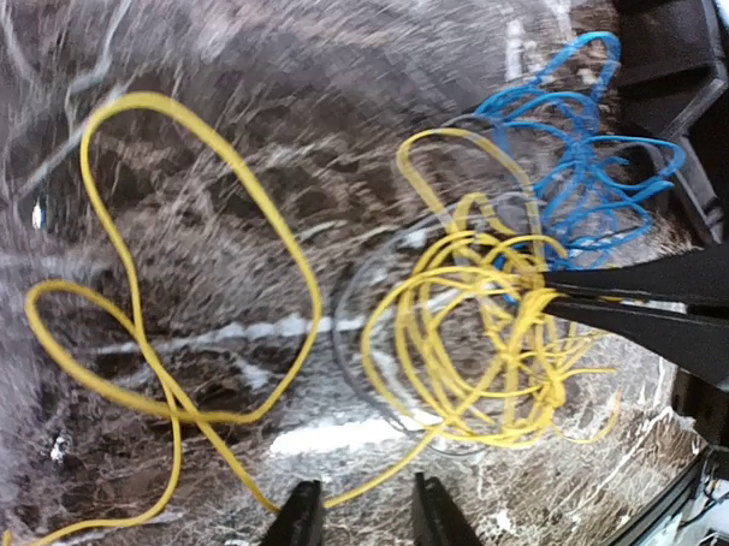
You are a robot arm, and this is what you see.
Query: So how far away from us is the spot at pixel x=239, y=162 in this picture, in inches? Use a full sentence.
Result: From where the picture was taken, the spot at pixel x=239, y=162 is about 4.5 in away.
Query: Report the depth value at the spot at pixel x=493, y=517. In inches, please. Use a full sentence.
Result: Along the camera's viewing axis, the spot at pixel x=493, y=517 is 6.8 in out.
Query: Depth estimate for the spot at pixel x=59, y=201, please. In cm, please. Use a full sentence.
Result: From where the picture was taken, the spot at pixel x=59, y=201 is about 9.0 cm away.
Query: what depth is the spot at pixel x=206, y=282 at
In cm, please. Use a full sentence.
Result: Along the camera's viewing axis, the spot at pixel x=206, y=282 is 11.1 cm out.
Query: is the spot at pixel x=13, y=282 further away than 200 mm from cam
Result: No.
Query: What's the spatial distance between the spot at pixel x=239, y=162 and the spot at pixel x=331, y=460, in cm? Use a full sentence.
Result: A string stretched from the spot at pixel x=239, y=162 to the spot at pixel x=331, y=460 would measure 10.1 cm.
